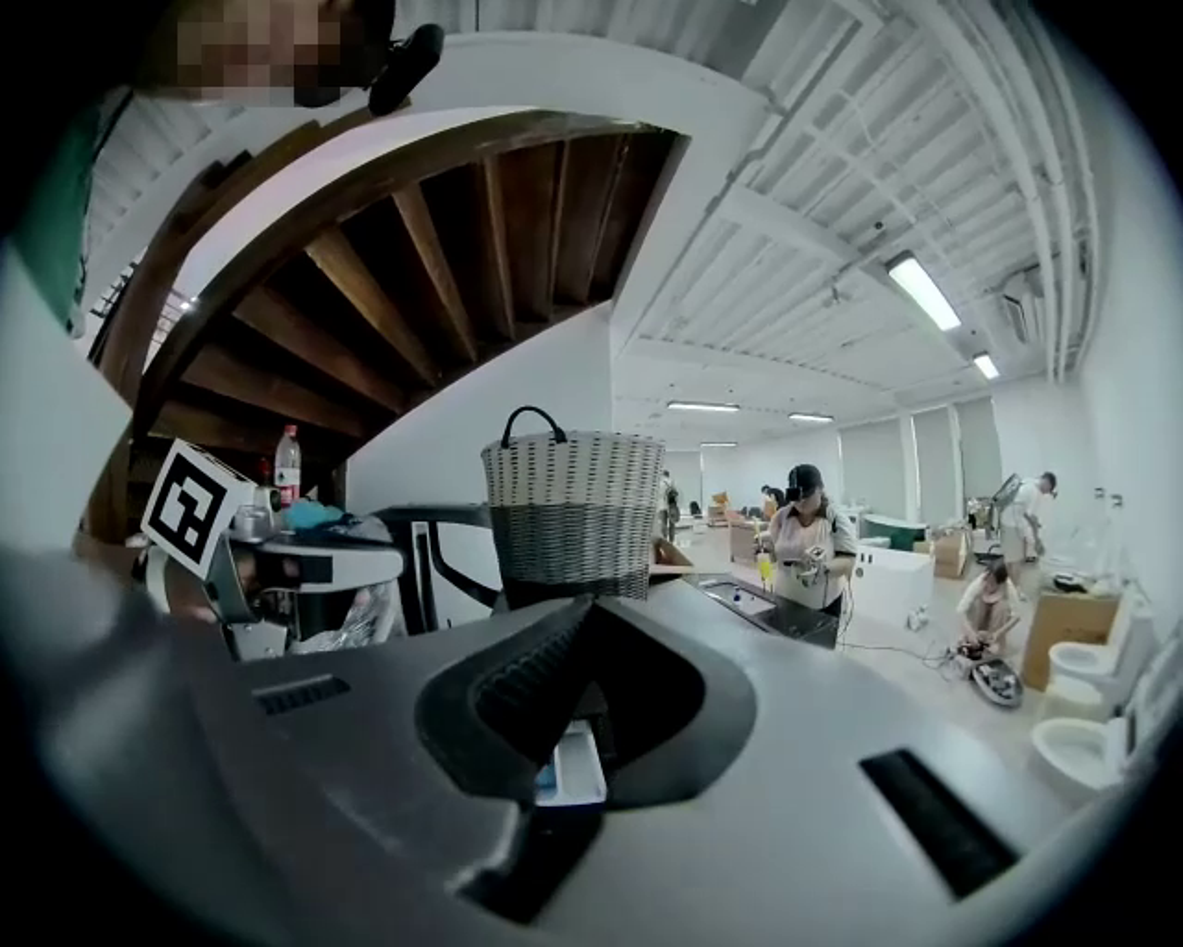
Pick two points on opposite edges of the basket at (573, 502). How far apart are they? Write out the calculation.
True span ≈ 34.6 cm
Edge pixels: (490, 509), (654, 497)
Apparent span = √((654 - 490)² + (509 - 497)²) = 164 px
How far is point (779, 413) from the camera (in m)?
4.406
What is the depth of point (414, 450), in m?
1.548
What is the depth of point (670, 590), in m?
0.764
